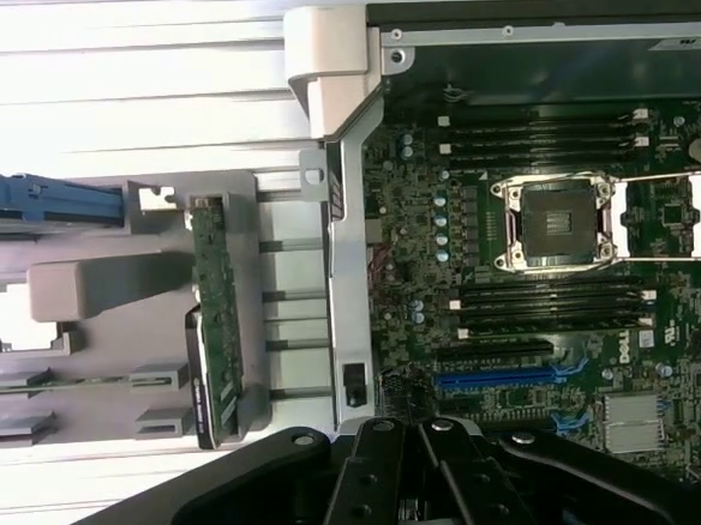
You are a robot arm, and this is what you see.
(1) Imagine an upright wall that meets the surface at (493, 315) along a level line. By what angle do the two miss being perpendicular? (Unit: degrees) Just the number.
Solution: 5
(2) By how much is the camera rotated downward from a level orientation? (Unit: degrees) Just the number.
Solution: 85
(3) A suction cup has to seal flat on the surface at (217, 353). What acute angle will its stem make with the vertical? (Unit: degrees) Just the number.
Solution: 86
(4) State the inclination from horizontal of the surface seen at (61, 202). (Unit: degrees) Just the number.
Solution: 86
